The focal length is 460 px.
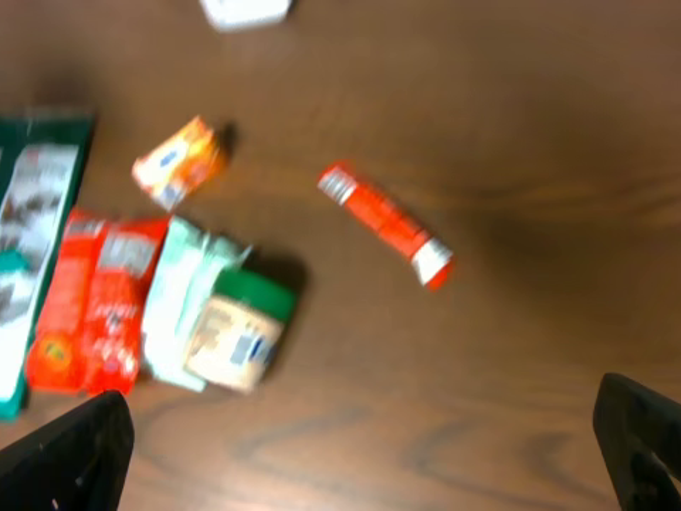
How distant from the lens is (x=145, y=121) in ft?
1.57

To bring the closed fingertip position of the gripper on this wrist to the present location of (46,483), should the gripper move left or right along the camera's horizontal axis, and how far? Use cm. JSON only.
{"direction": "left", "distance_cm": 4.6}

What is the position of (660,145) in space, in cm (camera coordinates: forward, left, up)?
(40.2, -28.8, 9.9)

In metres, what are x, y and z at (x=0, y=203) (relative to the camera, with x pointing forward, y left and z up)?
(0.451, 0.329, 0.050)

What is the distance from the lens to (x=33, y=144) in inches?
18.48

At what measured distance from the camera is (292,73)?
1.553 ft

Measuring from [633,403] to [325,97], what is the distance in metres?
0.43

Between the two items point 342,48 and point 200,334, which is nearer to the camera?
point 200,334

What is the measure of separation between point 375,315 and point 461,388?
0.09 m

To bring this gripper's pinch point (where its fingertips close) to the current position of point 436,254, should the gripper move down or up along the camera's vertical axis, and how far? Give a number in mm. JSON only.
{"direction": "up", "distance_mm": 35}

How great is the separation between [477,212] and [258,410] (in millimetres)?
253

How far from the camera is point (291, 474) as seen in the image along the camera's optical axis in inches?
14.35

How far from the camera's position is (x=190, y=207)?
1.454ft

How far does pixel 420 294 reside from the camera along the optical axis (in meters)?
0.39

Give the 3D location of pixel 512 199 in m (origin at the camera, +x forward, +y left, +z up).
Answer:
(0.405, -0.154, 0.050)

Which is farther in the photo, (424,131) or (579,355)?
(424,131)

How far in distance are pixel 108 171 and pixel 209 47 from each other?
0.17m

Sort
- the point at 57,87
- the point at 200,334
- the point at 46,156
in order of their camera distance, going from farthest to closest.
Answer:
the point at 57,87 > the point at 46,156 > the point at 200,334

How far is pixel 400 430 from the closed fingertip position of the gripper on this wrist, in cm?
29.2

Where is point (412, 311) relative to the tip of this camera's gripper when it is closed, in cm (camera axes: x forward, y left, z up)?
(29.4, -5.9, -1.3)

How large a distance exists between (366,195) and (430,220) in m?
0.06

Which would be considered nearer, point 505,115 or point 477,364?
point 477,364

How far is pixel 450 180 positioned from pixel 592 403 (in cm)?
21.7

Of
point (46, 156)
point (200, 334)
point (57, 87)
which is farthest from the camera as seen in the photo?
point (57, 87)

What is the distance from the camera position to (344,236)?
41.5cm

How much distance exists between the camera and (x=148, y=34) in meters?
0.51

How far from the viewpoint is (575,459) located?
0.34m
